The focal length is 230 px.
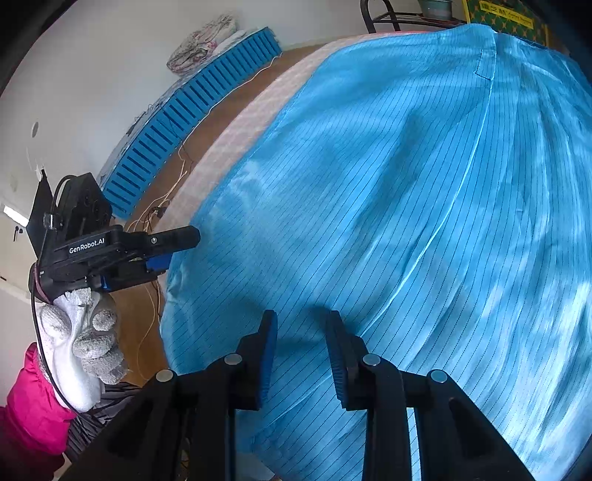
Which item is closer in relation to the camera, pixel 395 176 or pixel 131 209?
pixel 395 176

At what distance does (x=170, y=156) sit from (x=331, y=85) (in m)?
1.343

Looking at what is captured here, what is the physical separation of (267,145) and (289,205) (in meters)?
0.089

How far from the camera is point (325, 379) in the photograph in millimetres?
103

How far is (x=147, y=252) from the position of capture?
145 millimetres

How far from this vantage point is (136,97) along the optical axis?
1.318 metres

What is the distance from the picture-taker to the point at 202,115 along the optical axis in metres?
1.188

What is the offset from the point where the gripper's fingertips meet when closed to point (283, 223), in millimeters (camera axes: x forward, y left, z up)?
(23, 10, 59)

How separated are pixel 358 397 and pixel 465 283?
0.074m

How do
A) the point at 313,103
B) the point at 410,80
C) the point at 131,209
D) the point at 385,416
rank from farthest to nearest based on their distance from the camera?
the point at 131,209 → the point at 313,103 → the point at 410,80 → the point at 385,416

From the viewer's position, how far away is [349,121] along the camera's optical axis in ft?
0.529

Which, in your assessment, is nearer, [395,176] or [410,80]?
[395,176]

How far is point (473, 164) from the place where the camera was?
0.099 meters

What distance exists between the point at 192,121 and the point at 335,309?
1.541 m

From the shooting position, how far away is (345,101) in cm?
17.7

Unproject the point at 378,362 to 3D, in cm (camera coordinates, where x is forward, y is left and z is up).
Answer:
(7.2, -3.0, -3.8)

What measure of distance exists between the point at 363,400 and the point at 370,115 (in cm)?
19.1

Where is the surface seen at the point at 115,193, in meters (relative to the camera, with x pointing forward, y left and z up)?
(0.991, 1.077, 0.377)

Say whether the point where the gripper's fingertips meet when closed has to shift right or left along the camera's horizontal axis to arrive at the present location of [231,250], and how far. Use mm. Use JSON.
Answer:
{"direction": "left", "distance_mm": 50}

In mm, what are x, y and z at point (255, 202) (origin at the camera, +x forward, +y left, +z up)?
(172, 32, 42)

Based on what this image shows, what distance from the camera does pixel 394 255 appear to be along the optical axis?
109 millimetres

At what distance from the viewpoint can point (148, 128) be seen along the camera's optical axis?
3.173ft

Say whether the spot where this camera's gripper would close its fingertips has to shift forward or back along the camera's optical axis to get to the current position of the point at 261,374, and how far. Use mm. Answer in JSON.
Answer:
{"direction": "back", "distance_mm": 59}

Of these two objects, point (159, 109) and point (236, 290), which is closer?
point (236, 290)

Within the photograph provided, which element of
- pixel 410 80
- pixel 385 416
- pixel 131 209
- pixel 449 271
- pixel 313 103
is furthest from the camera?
pixel 131 209

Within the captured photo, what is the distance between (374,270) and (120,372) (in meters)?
0.230

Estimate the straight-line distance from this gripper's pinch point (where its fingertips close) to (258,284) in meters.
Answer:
0.034
